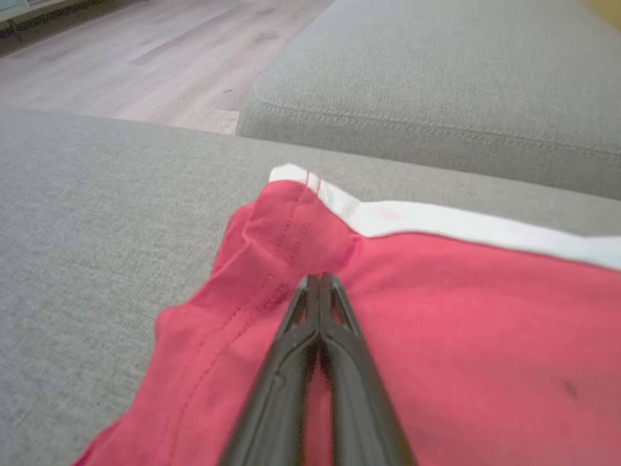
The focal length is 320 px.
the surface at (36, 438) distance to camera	8.6 cm
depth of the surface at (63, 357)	10.4 cm
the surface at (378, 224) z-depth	14.3 cm
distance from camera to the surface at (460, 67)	35.6 cm
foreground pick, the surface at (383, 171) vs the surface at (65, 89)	The surface at (383, 171)
